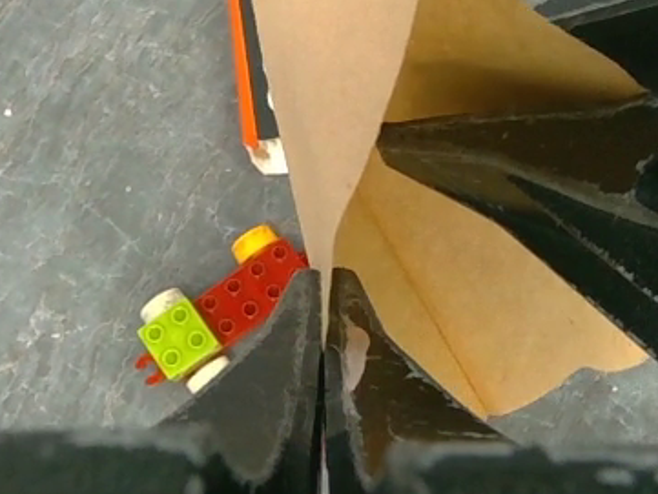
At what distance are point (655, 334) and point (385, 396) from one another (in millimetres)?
66

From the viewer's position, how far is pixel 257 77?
1.459ft

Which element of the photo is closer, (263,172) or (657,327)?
(657,327)

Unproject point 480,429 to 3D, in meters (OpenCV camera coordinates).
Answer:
(0.015, 0.018, 0.079)

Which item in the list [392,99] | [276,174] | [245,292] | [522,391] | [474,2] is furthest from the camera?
[276,174]

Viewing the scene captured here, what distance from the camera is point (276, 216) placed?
0.486 m

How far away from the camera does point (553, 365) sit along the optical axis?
0.180 meters

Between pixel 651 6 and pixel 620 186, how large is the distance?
3.1cm

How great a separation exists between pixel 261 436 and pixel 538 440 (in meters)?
0.409

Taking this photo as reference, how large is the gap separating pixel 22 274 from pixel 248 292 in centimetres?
14.4

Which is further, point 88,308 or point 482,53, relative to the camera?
point 88,308

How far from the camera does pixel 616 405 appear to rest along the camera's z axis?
46.0 centimetres

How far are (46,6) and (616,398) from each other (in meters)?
0.438

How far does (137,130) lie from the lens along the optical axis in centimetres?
49.8

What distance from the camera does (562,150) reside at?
113 mm

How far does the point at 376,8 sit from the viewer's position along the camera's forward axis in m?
0.123

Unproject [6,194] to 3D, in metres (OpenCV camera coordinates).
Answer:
(-0.201, -0.033, 0.490)

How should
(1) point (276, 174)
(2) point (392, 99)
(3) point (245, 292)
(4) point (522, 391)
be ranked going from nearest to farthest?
1. (2) point (392, 99)
2. (4) point (522, 391)
3. (3) point (245, 292)
4. (1) point (276, 174)

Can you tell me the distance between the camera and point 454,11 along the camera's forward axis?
11.8 cm

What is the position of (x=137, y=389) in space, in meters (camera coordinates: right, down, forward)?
(-0.110, 0.081, 0.463)

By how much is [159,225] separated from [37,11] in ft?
0.569

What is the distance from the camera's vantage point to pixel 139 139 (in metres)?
0.497
